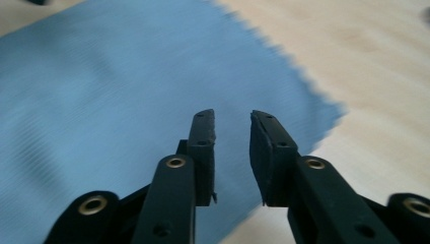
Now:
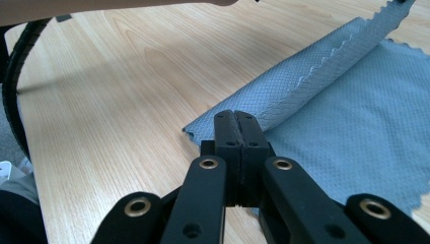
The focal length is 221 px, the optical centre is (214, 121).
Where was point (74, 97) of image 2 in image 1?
out of view
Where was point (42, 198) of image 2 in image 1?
out of view
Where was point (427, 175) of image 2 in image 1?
hidden
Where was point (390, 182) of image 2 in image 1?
hidden
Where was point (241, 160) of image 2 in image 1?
on the gripper
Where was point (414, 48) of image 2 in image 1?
[239, 26]
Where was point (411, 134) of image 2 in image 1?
hidden
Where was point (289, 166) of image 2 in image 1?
on the gripper
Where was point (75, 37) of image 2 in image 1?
out of view
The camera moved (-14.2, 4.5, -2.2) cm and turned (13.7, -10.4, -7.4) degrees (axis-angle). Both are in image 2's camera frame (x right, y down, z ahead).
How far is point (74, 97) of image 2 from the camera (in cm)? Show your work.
Match in image 1: out of view, so can't triangulate
Depth ≈ 21.6 cm
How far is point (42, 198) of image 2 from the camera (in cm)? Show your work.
Match in image 1: out of view, so can't triangulate
Depth ≈ 14.9 cm
